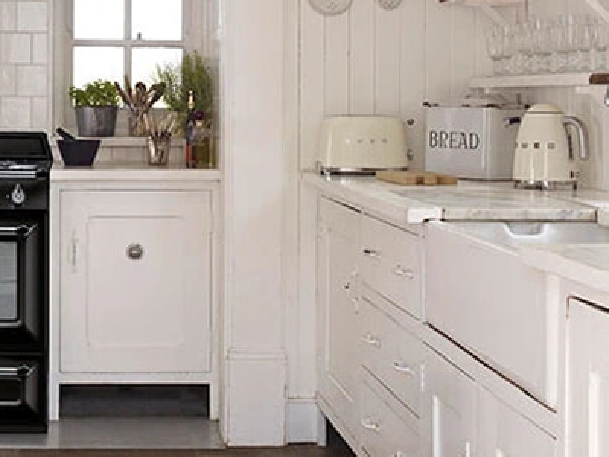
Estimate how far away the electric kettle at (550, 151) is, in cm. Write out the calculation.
Edges: (550, 104), (550, 188)
Actual size ≈ 22.7 cm
Apparent size = 188 - 104 = 84 px
Focal length ≈ 1290 px
Distance from the camera = focal length · actual size / apparent size = 1290 · 22.7 / 84 = 348.6 cm
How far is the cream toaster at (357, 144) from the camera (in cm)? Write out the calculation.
Edges: (317, 147), (407, 142)
Actual size ≈ 28.8 cm
Apparent size = √((407 - 317)² + (147 - 142)²) = 90 px
Distance from the camera = focal length · actual size / apparent size = 1290 · 28.8 / 90 = 412.8 cm
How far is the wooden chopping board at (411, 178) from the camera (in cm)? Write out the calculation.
Edges: (375, 177), (456, 177)
Actual size ≈ 23.3 cm
Apparent size = 456 - 375 = 81 px
Distance from the camera = focal length · actual size / apparent size = 1290 · 23.3 / 81 = 371.1 cm
